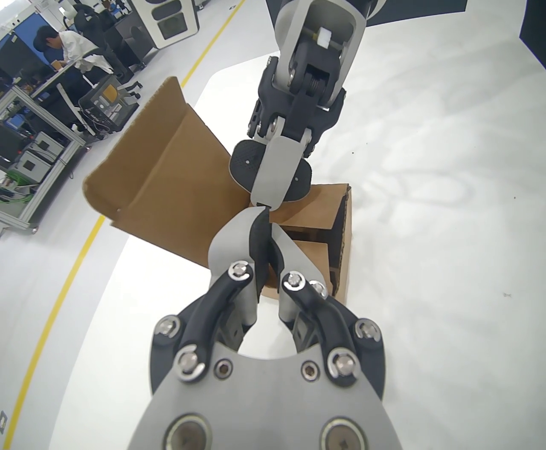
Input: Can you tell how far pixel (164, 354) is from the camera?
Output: 6.5 cm.
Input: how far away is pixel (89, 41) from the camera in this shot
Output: 208.2 cm.
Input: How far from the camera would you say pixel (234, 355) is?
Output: 6.1 cm.
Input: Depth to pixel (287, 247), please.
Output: 10.8 cm.
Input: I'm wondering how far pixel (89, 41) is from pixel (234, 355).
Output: 360.4 cm.
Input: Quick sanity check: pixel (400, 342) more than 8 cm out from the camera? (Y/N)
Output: Y.
